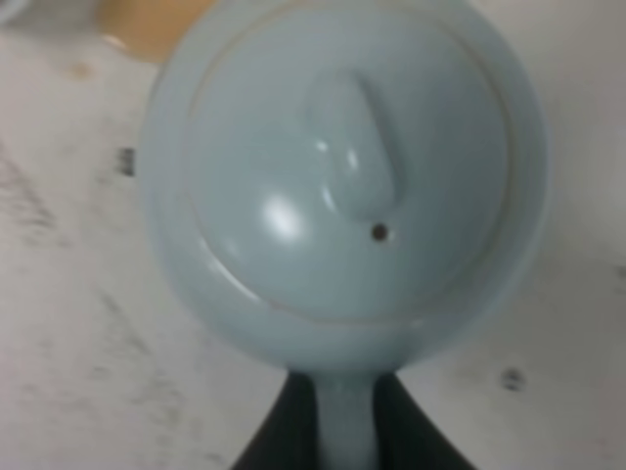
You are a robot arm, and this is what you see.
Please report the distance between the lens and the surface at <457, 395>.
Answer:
Estimated at 0.250 meters.
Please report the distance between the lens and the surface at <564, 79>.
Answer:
Estimated at 0.259 meters.
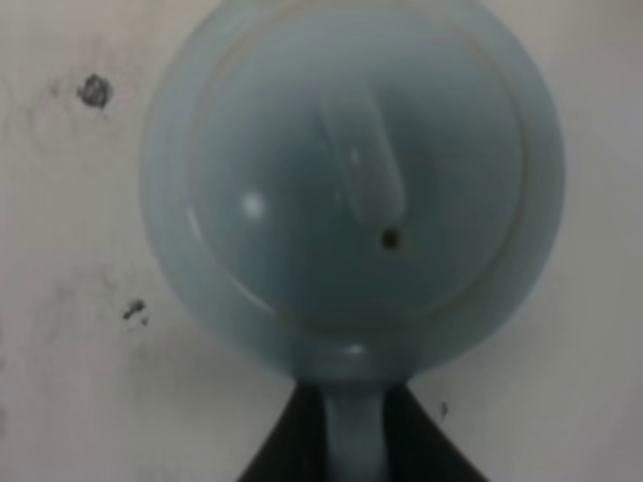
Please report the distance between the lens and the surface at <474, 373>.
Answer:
Estimated at 0.310 meters.
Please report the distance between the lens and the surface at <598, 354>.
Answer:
Estimated at 0.349 meters.
